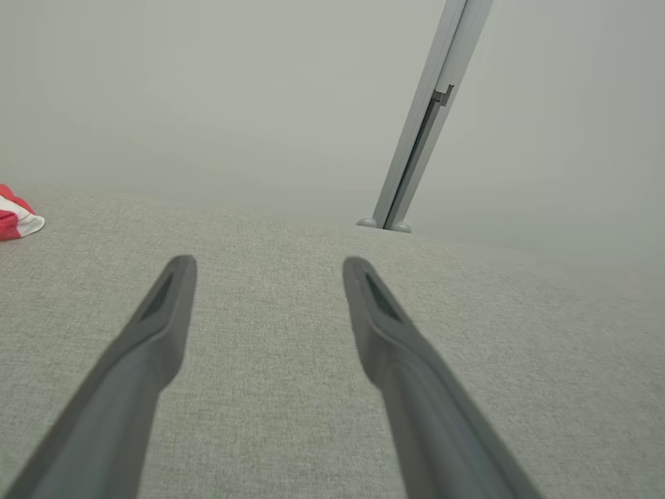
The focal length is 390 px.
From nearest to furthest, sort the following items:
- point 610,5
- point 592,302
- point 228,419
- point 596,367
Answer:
point 228,419 → point 596,367 → point 592,302 → point 610,5

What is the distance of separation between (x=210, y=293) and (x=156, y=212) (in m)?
0.149

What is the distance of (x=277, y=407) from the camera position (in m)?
0.216

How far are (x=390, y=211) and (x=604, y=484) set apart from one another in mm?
593

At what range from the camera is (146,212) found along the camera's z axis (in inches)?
14.63

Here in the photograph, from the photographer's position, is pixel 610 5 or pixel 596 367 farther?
pixel 610 5

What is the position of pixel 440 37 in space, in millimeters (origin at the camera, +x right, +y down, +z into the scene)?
(167, -332, 619)

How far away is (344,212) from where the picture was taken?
75.7 cm

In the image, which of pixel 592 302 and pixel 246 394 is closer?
pixel 246 394

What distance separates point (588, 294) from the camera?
17.16 inches

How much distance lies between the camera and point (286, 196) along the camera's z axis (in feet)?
2.377

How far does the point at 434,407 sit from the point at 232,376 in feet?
0.592

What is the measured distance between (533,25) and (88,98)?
718mm

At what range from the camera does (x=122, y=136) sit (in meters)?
0.622

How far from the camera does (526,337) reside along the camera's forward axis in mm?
331

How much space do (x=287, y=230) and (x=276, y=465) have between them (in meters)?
0.248

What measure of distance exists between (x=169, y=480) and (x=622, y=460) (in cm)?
26.1

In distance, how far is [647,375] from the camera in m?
0.330

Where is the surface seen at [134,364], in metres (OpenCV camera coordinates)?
(-0.036, 0.021, 0.068)

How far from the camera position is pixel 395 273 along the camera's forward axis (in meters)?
0.372

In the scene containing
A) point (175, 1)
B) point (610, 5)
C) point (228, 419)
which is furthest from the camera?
point (610, 5)

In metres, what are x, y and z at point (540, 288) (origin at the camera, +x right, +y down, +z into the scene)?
(0.209, 0.039, 0.419)

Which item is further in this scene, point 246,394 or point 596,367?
point 596,367
